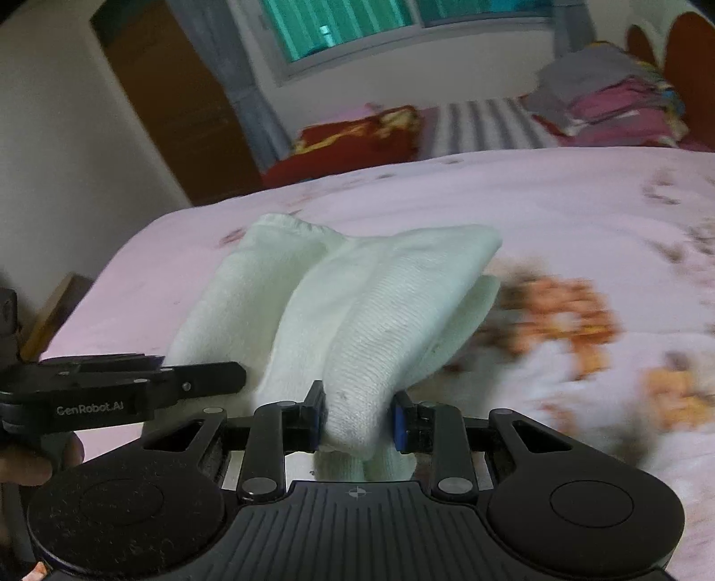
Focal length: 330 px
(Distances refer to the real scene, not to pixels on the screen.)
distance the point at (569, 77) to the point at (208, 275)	1467 mm
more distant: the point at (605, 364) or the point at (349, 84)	the point at (349, 84)
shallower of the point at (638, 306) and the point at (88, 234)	the point at (638, 306)
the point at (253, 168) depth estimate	1961 mm
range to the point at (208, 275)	444 mm
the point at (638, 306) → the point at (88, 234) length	2515 mm
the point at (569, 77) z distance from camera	888 mm
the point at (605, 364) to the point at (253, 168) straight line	2202 mm
